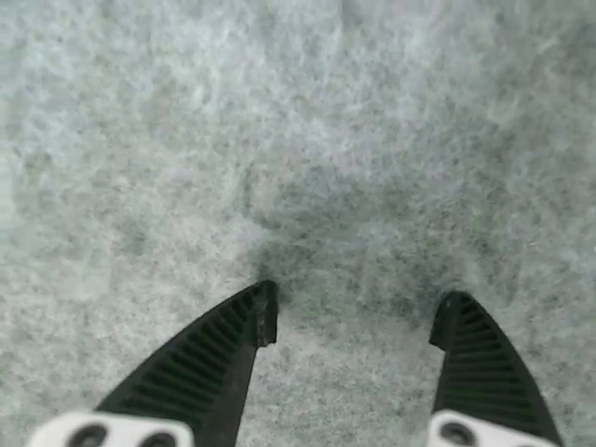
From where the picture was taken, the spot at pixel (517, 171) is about 4.3 in away.
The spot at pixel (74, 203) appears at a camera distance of 4.3 in.
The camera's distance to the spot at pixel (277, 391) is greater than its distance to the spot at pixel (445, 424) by 2.2 in.
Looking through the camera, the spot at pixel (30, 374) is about 4.9 in away.
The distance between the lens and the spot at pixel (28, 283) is 4.6 in.
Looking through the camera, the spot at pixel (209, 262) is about 4.5 in away.
